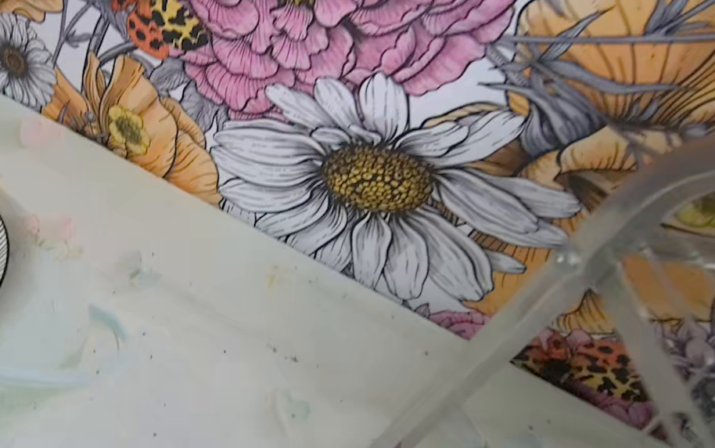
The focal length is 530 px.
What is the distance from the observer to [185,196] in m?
0.601

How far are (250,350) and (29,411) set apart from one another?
0.683ft

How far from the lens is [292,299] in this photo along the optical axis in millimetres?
575

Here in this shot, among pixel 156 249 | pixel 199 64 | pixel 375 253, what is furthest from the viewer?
pixel 375 253

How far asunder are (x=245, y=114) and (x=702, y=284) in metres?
0.418

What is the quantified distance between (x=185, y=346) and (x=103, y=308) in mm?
88

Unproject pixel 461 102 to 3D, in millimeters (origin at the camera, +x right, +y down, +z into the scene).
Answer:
(80, -97, 486)

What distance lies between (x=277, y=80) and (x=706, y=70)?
1.024 feet

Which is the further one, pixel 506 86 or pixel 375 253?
pixel 375 253

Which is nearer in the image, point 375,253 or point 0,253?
point 0,253

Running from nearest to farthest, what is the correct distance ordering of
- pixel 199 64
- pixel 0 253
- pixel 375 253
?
pixel 0 253
pixel 199 64
pixel 375 253

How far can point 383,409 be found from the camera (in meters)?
0.541

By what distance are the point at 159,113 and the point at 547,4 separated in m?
0.372

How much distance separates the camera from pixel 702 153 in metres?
0.190

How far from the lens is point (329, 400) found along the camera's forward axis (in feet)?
1.712

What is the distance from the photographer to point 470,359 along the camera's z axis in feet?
0.928

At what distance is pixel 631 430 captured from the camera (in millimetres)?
657

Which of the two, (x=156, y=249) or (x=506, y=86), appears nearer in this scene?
(x=506, y=86)

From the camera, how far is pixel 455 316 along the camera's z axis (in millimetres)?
645

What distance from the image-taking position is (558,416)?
0.628 metres

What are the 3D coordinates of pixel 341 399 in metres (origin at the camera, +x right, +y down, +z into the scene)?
(-0.022, 0.155, 0.529)

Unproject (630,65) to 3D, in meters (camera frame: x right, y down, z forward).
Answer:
(0.186, -0.109, 0.448)

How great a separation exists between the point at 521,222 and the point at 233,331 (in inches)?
11.25
